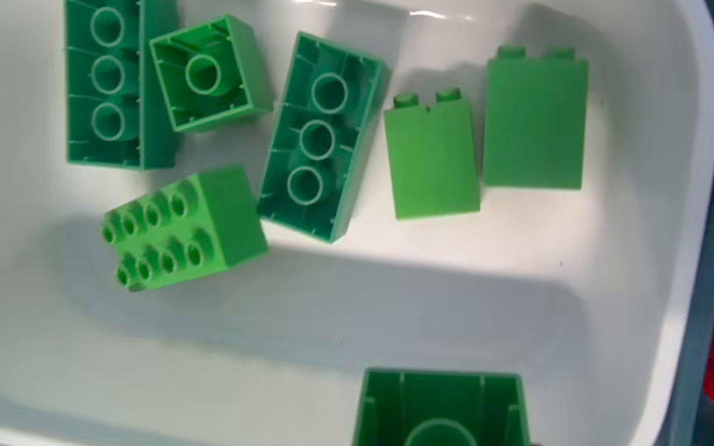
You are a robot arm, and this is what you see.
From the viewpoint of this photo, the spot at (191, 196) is 16.6 cm away.
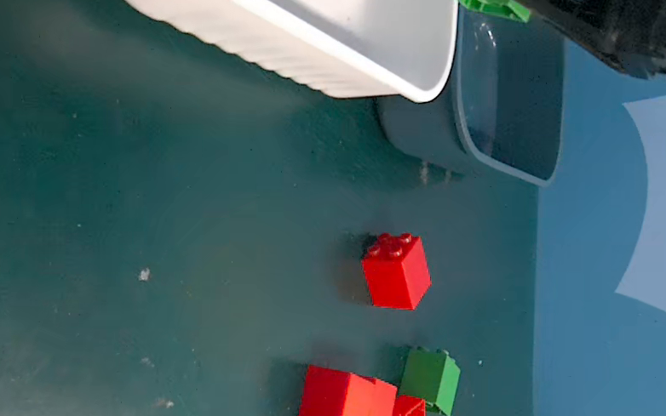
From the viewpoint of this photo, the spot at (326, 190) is 38.0 cm away.
